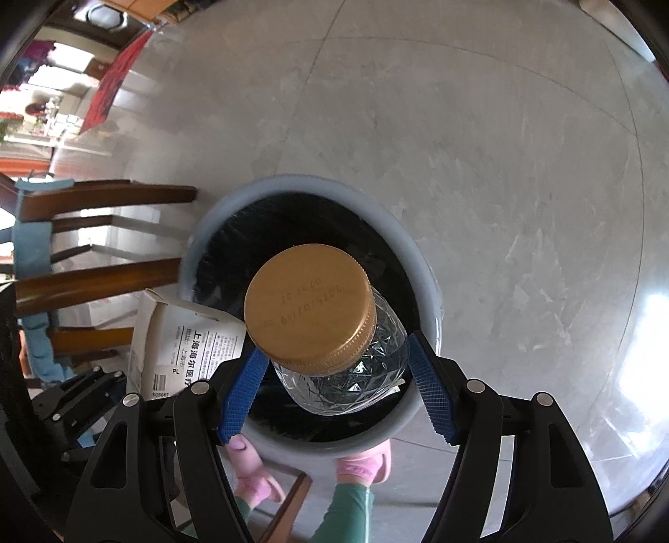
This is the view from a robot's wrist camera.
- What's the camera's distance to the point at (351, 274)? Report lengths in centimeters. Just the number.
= 6.7
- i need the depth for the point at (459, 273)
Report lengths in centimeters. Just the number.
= 35.8
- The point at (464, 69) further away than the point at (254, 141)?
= No.
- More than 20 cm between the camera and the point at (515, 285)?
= Yes.
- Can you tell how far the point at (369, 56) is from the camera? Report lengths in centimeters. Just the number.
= 37.3
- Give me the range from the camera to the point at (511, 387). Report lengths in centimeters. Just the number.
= 33.2
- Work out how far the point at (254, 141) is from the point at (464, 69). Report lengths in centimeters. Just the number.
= 44.4
